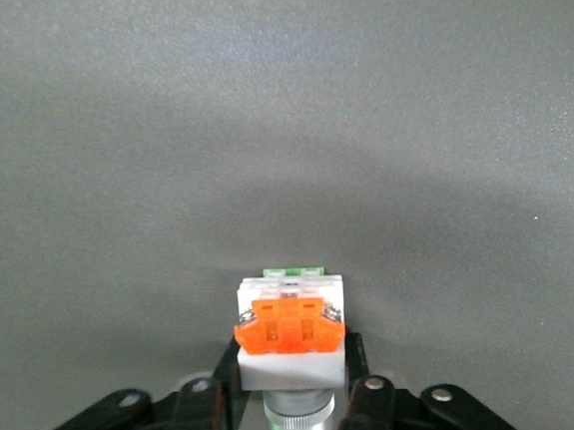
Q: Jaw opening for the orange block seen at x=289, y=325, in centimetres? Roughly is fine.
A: 2 cm
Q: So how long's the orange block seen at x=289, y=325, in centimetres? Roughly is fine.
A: 4 cm
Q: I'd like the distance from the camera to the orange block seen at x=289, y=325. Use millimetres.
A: 129 mm
